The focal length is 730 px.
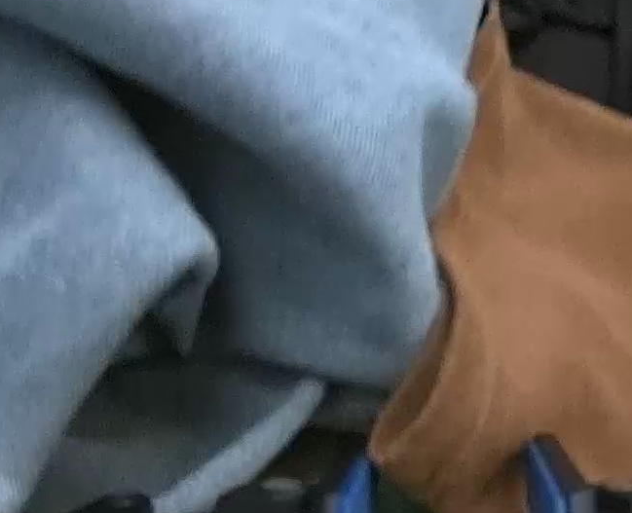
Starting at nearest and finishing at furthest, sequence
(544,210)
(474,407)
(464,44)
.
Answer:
1. (474,407)
2. (464,44)
3. (544,210)

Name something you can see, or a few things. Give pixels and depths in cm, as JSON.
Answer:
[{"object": "big grey-blue sweatshirt", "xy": [21, 62], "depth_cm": 12.4}]

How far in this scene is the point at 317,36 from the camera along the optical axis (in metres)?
0.14

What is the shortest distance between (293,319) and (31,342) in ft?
0.19

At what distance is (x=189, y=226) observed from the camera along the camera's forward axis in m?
0.12

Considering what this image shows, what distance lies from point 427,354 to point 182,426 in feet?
0.18

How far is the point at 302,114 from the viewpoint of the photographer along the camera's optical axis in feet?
0.41

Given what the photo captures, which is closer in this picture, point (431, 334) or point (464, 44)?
point (431, 334)

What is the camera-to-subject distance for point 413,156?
0.14 metres

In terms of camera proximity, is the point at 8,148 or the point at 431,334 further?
the point at 431,334

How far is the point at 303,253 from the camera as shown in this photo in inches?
5.56

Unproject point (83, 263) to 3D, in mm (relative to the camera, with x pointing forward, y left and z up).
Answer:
(111, 37, -1)

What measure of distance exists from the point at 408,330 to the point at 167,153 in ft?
0.19

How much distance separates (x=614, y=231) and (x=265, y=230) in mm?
158

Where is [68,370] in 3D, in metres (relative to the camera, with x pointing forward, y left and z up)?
(0.109, 0.040, -0.018)

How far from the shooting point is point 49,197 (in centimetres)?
11.7

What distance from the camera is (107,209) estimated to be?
115 millimetres

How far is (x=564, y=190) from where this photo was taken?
0.816 ft
